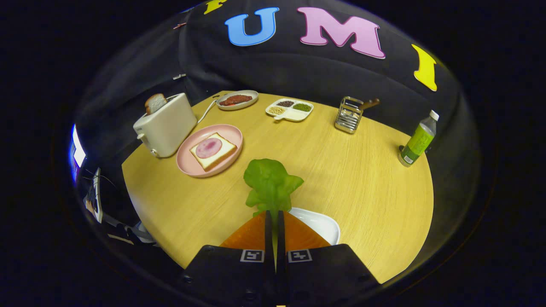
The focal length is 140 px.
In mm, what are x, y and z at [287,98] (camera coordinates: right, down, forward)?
(46, -321, 586)

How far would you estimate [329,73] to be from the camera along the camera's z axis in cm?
44.5

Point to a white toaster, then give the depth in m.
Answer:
(166, 125), 0.312 m

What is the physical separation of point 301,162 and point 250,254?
28.3 cm

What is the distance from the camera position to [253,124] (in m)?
0.469

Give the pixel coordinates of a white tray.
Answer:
(322, 224)

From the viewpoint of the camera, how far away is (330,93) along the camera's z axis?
52.0 centimetres

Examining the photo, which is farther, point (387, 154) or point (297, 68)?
point (297, 68)

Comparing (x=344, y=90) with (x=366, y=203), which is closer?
(x=366, y=203)

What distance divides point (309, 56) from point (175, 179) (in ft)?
2.283

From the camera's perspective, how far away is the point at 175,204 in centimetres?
25.9

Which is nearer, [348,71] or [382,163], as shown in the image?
[382,163]

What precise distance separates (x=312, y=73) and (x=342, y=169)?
48.3 centimetres

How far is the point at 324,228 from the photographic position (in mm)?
211

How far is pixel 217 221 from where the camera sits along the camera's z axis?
0.237 meters

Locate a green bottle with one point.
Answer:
(419, 140)

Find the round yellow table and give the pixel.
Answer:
[362,179]

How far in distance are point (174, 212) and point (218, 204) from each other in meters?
0.130

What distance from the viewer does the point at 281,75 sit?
0.555 meters

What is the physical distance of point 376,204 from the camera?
0.236 m

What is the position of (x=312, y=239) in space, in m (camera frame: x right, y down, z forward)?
(0.027, 0.070, 0.087)

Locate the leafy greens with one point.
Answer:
(271, 183)

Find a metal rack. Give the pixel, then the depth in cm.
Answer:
(349, 114), 38.1 cm
